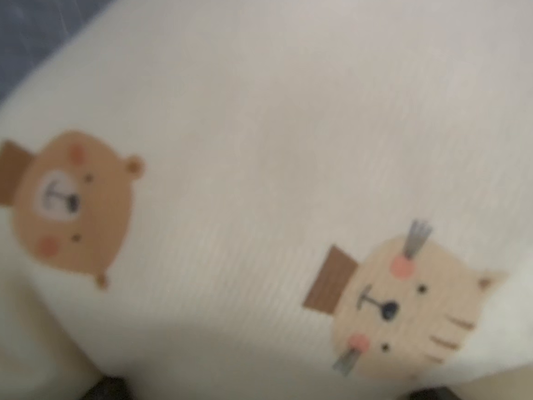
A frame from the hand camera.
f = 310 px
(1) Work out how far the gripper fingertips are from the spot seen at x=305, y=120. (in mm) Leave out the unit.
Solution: 74
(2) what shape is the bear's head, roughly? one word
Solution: round
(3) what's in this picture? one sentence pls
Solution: A slightly blurry close-up of cream fabric printed with a cartoon bear and a striped cat-like face, with a bit of grey surface in the top left corner.
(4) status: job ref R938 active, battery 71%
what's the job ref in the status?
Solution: R938
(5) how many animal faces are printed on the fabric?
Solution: two
